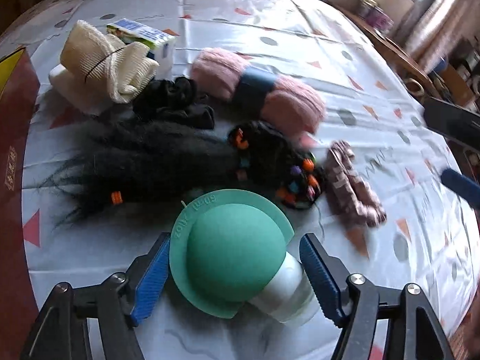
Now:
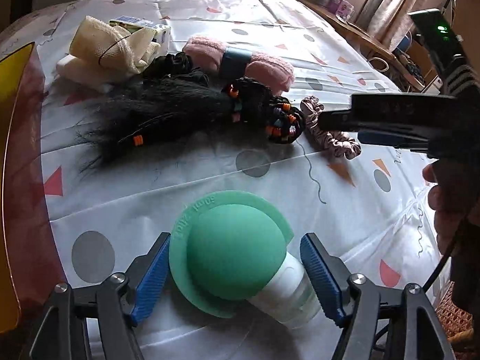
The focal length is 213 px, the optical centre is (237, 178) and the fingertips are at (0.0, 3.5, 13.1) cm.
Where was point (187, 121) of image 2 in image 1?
[178, 180]
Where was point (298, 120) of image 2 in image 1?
[318, 182]
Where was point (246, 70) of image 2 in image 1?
[266, 102]
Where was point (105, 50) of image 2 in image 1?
[91, 68]
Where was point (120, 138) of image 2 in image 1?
[96, 193]
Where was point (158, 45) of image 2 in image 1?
[155, 64]
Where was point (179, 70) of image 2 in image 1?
[177, 101]
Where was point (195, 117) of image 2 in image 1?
[188, 175]
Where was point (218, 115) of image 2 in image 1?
[218, 174]
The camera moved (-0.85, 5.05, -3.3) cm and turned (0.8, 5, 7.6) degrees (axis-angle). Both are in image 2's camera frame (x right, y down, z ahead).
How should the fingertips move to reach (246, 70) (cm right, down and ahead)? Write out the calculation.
Same point in image 1: (266, 102)
Lens distortion: too large to triangulate
Depth ~ 20.2 cm
Right of the camera ~ 1.0 cm
Down from the camera ~ -11.3 cm
From the fingertips = (right, down, depth) - fingertips = (1.0, -11.3, 20.2) - (0.0, 3.5, 13.1) = (1.0, -14.8, 7.1) cm
Is that point where the fingertips would close? no
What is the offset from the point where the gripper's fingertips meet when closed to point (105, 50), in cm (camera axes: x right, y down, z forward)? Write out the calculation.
Same point in image 1: (91, 68)
Lens distortion: large, but it has little effect on this depth
Corrected for the turn = (91, 68) rotated by (-0.8, -5, -7.6) degrees = (49, 87)
Disparity in x = 49 - 105 = -56 px
Pixels from centre = 49 - 237 = -188 px
Depth = (focal length * move right - pixels from centre * move ahead) / disparity = (213 * (-0.85) - (-188) * (-3.3)) / (-56) = (-181.05 - 620.4) / (-56) = -801.45 / (-56) = 14.3 cm
Right of the camera ~ -12.3 cm
Down from the camera ~ -11.8 cm
From the fingertips = (right, down, depth) - fingertips = (-12.3, -11.8, 14.3) - (0.0, 3.5, 13.1) = (-12.3, -15.3, 1.2) cm
Is that point where the fingertips would close? no
